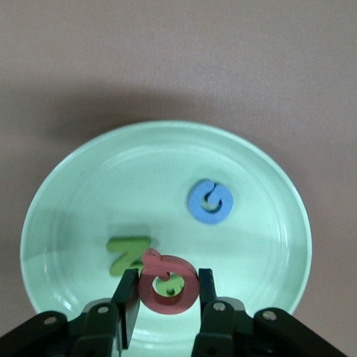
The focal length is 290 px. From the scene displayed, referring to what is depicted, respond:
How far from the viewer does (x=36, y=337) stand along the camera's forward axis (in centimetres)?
10.0

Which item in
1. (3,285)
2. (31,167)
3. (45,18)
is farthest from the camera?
(3,285)

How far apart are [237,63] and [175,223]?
11.8cm

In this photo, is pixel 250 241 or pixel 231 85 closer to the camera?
pixel 231 85

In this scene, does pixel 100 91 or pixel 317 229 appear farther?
pixel 317 229

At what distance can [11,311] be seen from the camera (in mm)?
230

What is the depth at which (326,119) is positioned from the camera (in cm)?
19.7

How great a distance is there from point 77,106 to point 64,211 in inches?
2.83

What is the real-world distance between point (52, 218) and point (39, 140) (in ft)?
0.176

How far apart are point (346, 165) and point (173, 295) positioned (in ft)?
0.502

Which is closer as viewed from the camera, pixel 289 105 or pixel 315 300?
pixel 289 105

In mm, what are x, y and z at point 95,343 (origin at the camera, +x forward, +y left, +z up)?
(90, 26, -52)

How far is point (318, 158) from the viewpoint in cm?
20.4

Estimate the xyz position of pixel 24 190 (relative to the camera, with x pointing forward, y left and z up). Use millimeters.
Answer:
(206, 109, -9)

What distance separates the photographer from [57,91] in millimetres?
189

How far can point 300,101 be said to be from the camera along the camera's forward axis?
19.4 centimetres

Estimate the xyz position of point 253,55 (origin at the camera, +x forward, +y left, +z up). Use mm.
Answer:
(185, -49, 80)

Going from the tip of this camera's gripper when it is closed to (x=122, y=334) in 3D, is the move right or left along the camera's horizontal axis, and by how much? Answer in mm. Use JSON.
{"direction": "left", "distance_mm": 18}

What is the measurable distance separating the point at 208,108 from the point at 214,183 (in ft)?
0.169

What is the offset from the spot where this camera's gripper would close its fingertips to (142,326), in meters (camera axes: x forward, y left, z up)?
(0.065, 0.023, -0.057)

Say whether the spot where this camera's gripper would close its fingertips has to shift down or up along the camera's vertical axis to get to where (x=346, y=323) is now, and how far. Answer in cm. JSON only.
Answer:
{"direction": "down", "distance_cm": 6.4}

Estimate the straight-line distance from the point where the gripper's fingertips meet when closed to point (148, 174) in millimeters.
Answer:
74

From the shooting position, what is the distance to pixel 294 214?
0.192 meters

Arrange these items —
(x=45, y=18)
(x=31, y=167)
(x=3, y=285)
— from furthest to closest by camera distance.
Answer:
1. (x=3, y=285)
2. (x=31, y=167)
3. (x=45, y=18)

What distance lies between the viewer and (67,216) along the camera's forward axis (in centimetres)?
20.3

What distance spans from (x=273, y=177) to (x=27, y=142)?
167mm

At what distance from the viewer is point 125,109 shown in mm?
193
